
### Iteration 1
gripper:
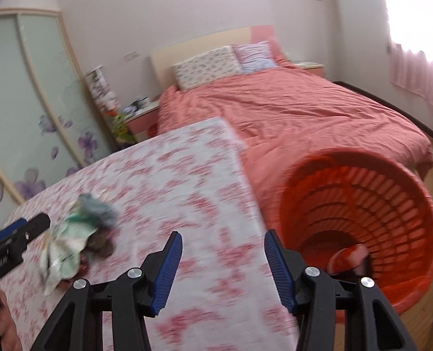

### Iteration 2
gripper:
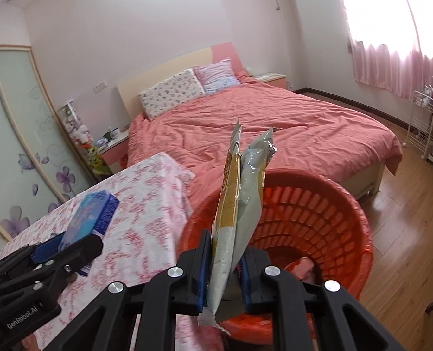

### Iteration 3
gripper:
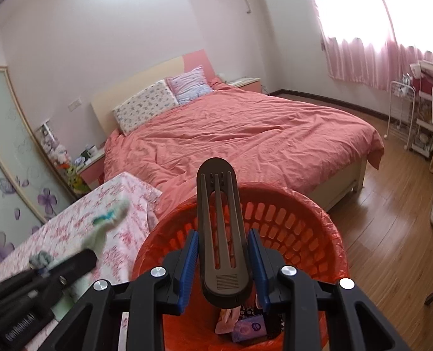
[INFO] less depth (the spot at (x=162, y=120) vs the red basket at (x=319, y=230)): The red basket at (x=319, y=230)
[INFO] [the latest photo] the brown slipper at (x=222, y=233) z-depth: 11.4 centimeters
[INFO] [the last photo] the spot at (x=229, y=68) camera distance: 235.8 centimeters
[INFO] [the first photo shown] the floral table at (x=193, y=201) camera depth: 27.7 centimeters
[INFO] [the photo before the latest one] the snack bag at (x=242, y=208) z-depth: 9.7 centimeters
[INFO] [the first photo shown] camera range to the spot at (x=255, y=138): 83.4 centimeters
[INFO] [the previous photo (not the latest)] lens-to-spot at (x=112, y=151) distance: 188.4 centimeters
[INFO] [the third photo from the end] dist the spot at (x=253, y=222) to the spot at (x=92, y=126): 227.6 centimeters
